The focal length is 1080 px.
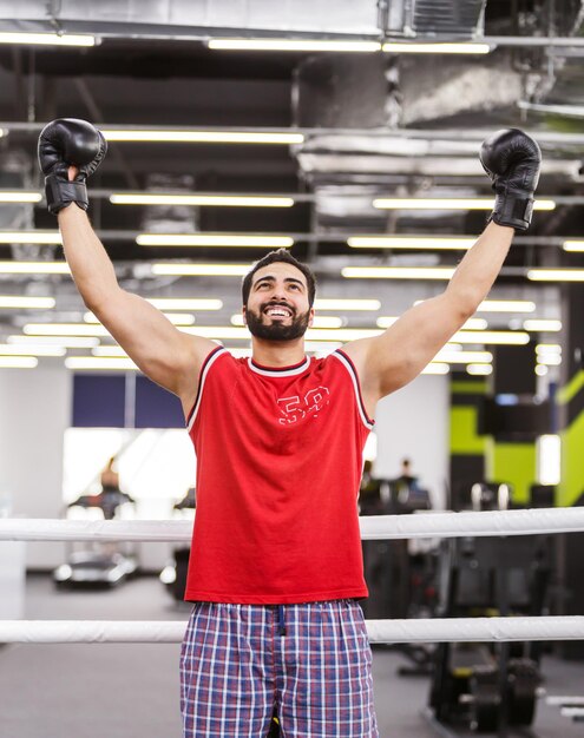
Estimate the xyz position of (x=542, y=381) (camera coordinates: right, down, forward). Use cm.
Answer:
(396, 20, 1716)

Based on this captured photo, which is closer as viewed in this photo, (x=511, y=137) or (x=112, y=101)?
(x=511, y=137)

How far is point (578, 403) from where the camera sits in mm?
9383

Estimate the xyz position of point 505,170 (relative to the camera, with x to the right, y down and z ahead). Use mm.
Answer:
(426, -397, 2164)

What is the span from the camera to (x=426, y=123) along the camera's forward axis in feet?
20.0

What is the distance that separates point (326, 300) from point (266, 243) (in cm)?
211

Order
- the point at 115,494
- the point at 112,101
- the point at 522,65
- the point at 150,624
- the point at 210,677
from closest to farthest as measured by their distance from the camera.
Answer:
the point at 210,677 → the point at 150,624 → the point at 522,65 → the point at 112,101 → the point at 115,494

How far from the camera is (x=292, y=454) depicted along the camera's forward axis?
1.91 metres

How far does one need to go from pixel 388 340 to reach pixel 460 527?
1.65ft

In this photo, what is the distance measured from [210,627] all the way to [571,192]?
8820 millimetres

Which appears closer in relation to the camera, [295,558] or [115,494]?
[295,558]

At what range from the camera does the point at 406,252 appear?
36.3 ft

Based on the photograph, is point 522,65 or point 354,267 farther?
point 354,267

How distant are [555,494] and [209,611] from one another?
6779 mm

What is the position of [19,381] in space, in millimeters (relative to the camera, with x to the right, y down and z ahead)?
(-3999, 182, 15906)

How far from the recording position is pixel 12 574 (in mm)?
8000

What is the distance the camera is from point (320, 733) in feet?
6.03

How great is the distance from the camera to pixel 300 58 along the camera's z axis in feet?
27.4

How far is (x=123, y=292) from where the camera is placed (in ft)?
6.70

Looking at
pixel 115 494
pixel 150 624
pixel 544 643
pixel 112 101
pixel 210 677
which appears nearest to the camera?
pixel 210 677

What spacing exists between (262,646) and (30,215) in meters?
7.15

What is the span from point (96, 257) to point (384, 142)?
4.81 metres

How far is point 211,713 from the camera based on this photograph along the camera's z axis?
1.84 meters
